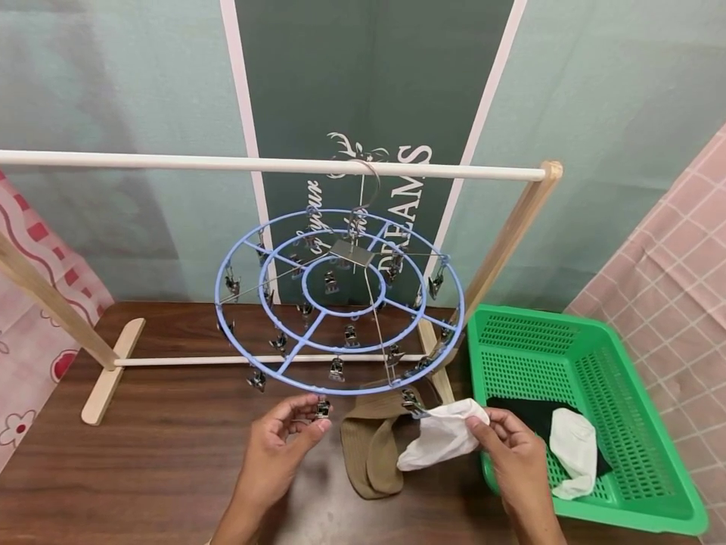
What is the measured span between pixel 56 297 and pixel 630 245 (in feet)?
3.07

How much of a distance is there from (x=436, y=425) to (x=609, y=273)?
1.681 ft

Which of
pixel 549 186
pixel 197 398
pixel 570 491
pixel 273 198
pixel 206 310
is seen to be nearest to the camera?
pixel 549 186

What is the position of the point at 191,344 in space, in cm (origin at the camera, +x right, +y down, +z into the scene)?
(-33.0, 15.2, 65.2)

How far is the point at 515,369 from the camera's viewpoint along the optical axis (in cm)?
67.2

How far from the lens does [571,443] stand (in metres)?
0.57

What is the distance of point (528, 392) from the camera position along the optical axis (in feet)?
2.12

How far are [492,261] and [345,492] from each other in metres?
0.43

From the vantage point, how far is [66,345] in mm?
608

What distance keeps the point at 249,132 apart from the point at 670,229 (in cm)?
67.2

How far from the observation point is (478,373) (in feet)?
1.87

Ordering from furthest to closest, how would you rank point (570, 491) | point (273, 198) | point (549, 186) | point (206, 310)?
point (273, 198) > point (206, 310) > point (570, 491) > point (549, 186)

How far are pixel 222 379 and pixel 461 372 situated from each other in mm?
444

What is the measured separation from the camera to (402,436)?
22.78 inches

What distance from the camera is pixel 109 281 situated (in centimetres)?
67.6

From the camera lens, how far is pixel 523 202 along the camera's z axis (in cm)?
38.4

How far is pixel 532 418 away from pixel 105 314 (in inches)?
32.73

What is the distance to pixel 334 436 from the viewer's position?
1.843 feet

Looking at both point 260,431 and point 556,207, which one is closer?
point 260,431

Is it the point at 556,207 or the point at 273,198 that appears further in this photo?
the point at 273,198

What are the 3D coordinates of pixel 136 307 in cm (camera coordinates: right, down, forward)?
(-47.9, 8.2, 71.4)

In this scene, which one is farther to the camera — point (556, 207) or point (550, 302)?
point (550, 302)

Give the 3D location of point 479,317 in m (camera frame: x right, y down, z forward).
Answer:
(0.221, 0.094, 0.673)
